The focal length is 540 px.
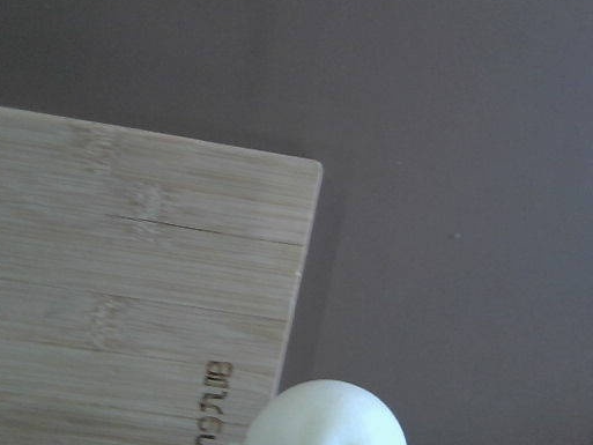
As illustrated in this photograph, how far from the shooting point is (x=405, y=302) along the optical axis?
245 mm

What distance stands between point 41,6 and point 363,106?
14.3 cm

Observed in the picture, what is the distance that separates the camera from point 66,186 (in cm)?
22.0

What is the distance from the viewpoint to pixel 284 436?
0.480 feet

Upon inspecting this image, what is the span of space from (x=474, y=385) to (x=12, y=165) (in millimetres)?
226

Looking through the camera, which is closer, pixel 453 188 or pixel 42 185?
pixel 42 185

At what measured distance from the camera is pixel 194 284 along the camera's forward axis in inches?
8.89

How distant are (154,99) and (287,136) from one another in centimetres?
5.9

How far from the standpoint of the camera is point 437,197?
24.3 centimetres

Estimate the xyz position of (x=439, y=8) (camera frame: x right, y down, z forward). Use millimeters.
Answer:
(63, -94, 238)

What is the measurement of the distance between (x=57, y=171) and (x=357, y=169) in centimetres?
12.7

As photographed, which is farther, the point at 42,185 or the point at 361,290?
the point at 361,290

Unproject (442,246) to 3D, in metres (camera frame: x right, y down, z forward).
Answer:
(0.066, 0.011, 0.245)

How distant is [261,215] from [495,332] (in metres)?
0.123

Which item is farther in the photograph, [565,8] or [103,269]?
[565,8]

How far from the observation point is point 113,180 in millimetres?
221

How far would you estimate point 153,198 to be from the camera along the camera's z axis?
0.223 metres

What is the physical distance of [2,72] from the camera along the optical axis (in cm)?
22.6

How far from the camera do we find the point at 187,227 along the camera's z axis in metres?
0.224

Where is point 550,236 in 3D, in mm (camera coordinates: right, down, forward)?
(118, 6, 251)

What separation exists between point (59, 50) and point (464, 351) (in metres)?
0.224
